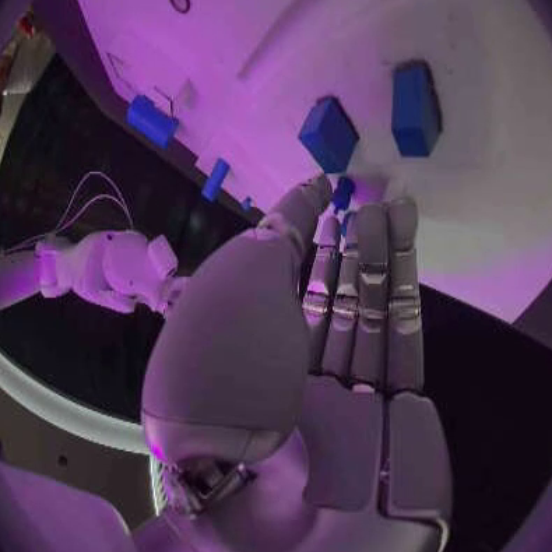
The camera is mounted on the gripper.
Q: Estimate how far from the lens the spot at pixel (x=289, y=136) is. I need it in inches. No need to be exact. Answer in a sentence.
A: Relative to the camera, the spot at pixel (x=289, y=136) sits at a depth of 4 inches.
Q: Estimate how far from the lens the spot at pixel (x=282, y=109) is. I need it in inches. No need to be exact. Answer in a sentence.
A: Relative to the camera, the spot at pixel (x=282, y=109) sits at a depth of 3 inches.
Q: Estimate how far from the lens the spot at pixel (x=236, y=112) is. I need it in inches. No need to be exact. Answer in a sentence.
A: Relative to the camera, the spot at pixel (x=236, y=112) sits at a depth of 4 inches.
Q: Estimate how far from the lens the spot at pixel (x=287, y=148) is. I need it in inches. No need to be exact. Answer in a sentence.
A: Relative to the camera, the spot at pixel (x=287, y=148) sits at a depth of 5 inches.
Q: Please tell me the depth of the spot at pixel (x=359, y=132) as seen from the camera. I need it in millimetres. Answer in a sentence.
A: The distance between the lens and the spot at pixel (x=359, y=132) is 65 millimetres.
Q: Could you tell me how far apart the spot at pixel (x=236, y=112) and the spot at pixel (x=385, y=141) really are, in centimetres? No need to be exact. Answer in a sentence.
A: A string stretched from the spot at pixel (x=236, y=112) to the spot at pixel (x=385, y=141) would measure 10 centimetres.
